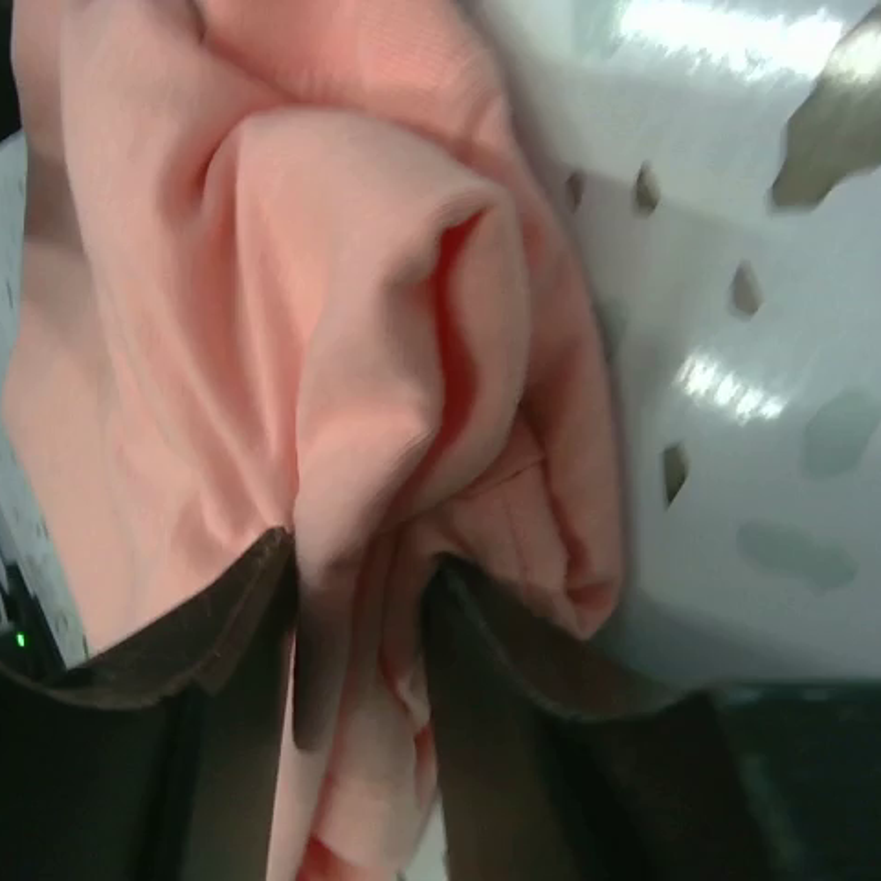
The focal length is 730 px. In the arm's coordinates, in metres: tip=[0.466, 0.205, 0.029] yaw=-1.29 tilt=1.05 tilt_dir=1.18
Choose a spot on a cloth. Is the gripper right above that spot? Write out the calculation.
Cloth: at (320, 311)
Going straight down, the gripper lands at: (404, 524)
Gap right in the picture ~ 0.012 m (as if seen from straight overhead; perspective puts the point's pixel left of the landing spot)
Gap up in the picture ~ 0.049 m
Picture right, in the arm's axes = (cos(yaw), sin(yaw)) = (cos(-1.29), sin(-1.29)) = (0.277, -0.961)
Picture up, in the arm's axes = (-sin(yaw), cos(yaw)) = (0.961, 0.277)
Move = gap right * picture right + gap up * picture up = 0.012 * (0.277, -0.961) + 0.049 * (0.961, 0.277) = (0.050, 0.002) m
Target = tip + move = (0.466, 0.205) + (0.050, 0.002) = (0.516, 0.207) m
Distance to move = sqrt(0.050**2 + 0.002**2) = 0.050 m
Lined up (within 0.02 m)? 0.050 >= 0.02, so no
